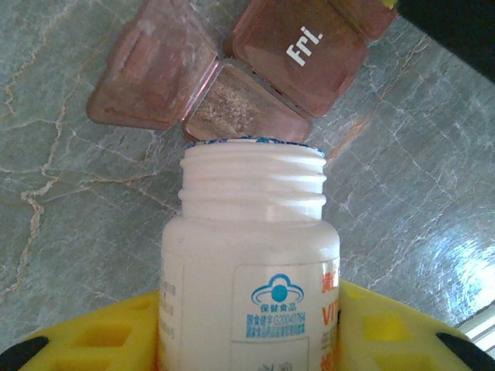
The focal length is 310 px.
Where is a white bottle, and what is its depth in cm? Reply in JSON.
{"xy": [250, 281], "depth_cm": 5.6}
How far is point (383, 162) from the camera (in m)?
0.144
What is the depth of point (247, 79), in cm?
9.0
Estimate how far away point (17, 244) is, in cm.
11.3
